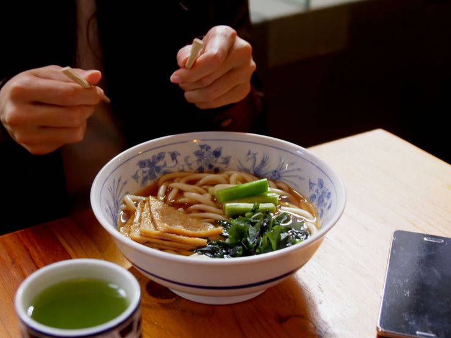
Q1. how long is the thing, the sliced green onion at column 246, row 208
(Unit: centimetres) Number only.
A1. 4.5

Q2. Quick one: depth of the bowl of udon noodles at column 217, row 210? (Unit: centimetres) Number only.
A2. 75.2

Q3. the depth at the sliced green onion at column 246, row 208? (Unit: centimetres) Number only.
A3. 72.9

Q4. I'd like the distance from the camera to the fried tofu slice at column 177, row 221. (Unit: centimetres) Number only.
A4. 70.0

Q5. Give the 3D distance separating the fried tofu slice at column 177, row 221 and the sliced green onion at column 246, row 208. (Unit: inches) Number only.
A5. 2.6

